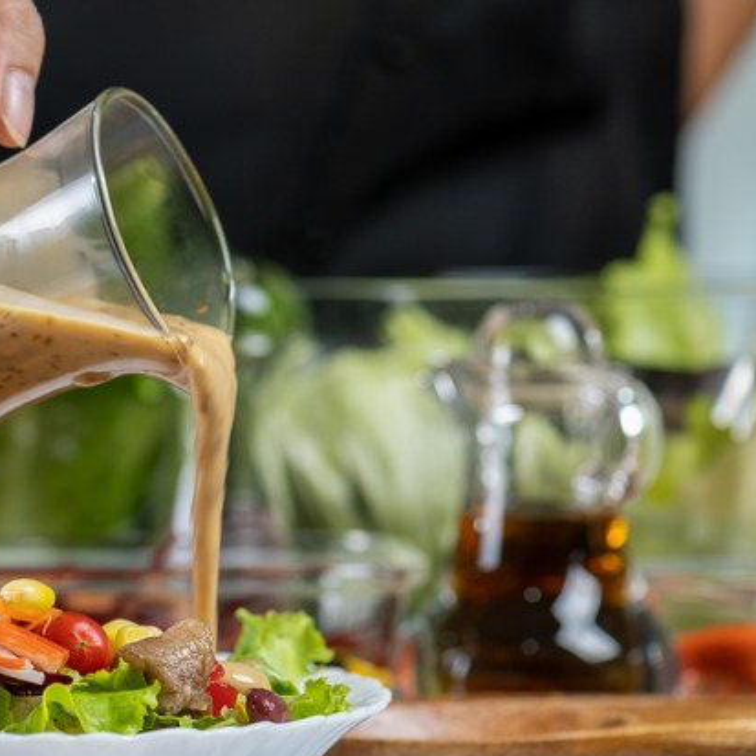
- What is the longest dimension of the glass bottle located at (x=546, y=517)? Report lengths in mm. Digits only.
= 123
